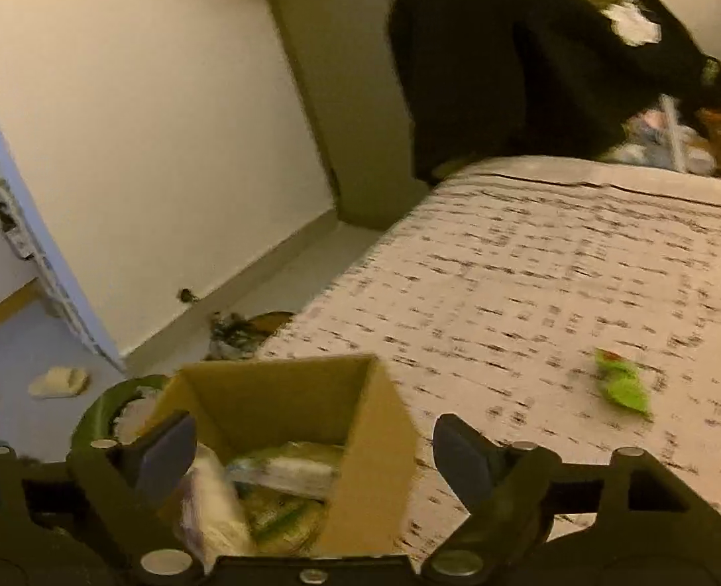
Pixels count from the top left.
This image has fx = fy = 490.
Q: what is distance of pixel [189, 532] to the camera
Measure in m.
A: 0.243 m
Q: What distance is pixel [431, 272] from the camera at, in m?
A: 0.515 m
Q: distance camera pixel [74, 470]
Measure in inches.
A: 2.9 in
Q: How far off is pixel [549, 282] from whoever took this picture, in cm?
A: 44.4 cm
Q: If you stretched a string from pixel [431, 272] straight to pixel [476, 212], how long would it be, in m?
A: 0.115 m
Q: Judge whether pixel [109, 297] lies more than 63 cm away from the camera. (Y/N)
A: Y
